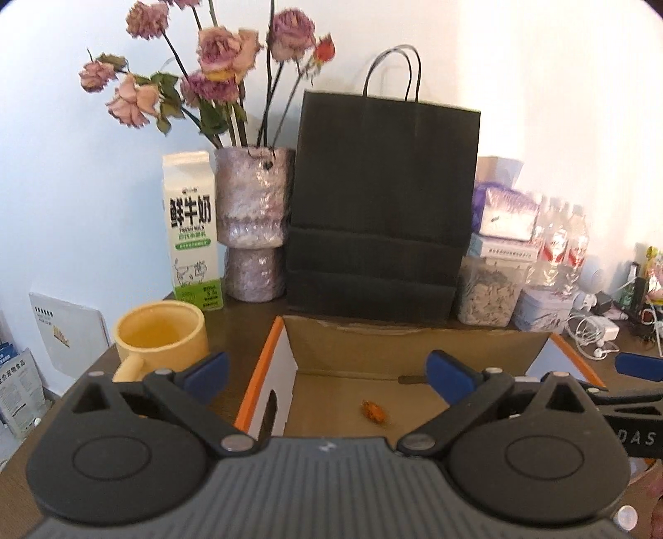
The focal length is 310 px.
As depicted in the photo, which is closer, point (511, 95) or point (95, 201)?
point (511, 95)

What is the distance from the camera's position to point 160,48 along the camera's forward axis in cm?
43.4

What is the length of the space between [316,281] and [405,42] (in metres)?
0.446

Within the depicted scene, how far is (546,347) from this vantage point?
1.004 feet

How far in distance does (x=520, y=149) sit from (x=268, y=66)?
1.502 feet

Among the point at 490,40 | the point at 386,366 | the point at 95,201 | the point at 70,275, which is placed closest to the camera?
the point at 386,366

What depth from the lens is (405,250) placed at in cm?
43.4

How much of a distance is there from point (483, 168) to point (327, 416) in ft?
1.435

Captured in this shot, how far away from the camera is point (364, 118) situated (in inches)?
15.04

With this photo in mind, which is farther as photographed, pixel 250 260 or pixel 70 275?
pixel 70 275

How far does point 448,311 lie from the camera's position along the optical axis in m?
0.456

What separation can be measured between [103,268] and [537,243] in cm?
96.6

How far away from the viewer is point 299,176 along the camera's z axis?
0.415 m

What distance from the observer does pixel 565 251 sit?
473 millimetres

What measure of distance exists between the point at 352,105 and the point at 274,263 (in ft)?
0.875

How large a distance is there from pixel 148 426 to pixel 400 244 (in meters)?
0.410

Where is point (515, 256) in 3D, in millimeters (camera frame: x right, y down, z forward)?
(264, -29, 381)

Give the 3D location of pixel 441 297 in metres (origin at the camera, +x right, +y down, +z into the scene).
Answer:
(0.171, 0.032, 0.450)

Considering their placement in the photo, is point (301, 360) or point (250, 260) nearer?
point (301, 360)

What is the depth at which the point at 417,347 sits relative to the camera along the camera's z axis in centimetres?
31.5

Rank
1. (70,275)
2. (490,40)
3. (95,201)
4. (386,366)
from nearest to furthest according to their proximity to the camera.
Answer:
(386,366) → (490,40) → (95,201) → (70,275)

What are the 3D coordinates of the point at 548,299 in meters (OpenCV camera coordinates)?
(0.368, 0.039, 0.423)

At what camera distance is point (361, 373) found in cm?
33.0
